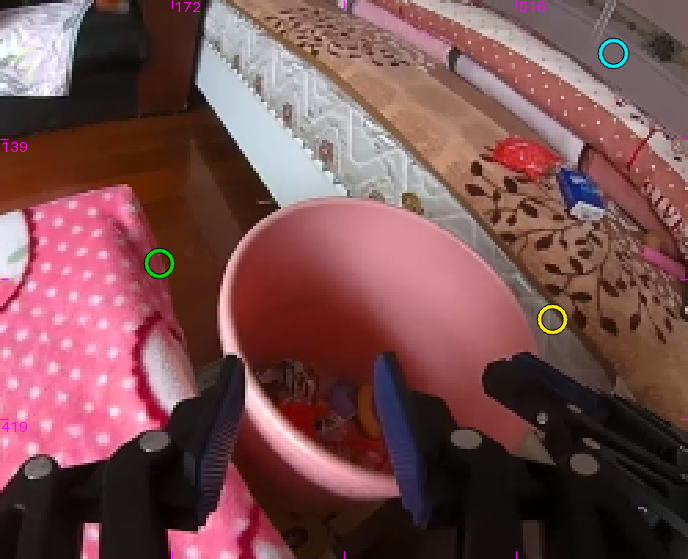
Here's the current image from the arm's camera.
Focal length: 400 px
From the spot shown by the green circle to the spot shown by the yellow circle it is 42.7 cm.
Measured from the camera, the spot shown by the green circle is 29.3 cm away.
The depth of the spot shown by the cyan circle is 185.1 cm.
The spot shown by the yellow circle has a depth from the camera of 44.0 cm.
